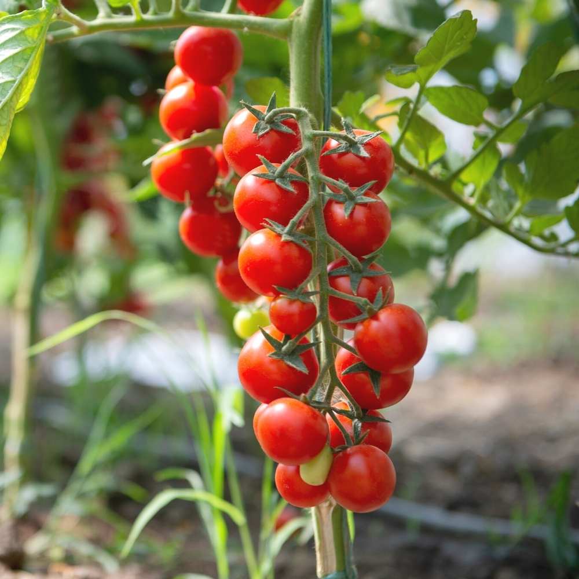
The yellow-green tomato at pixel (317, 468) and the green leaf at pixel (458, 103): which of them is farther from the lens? The green leaf
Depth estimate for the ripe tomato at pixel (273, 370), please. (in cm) Around 37.1 cm
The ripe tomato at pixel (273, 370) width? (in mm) Around 30 mm
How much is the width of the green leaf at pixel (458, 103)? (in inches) Around 0.6 in
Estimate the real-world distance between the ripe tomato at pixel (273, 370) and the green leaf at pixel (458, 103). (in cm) Around 16.3 cm
